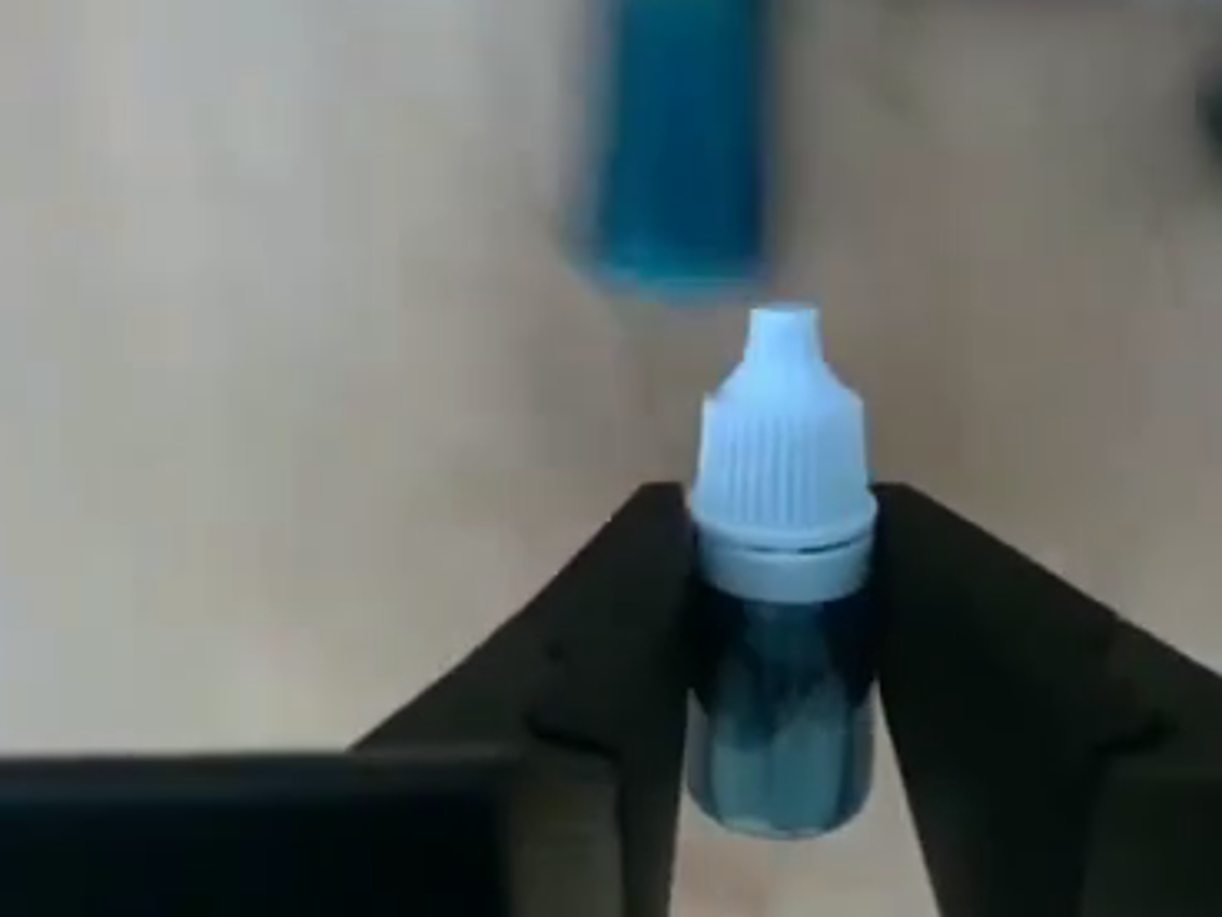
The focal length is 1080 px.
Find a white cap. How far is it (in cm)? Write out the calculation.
Pixel: (785, 506)
Edges: (783, 307), (783, 599)
Apparent size = 599 - 307 = 292 px
Real size: about 2.4 cm
Depth = focal length * real size / apparent size = 1080 * 2.4 / 292 = 8.9 cm
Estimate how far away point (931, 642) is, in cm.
8.3
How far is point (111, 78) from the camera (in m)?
0.116
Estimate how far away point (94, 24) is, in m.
0.115
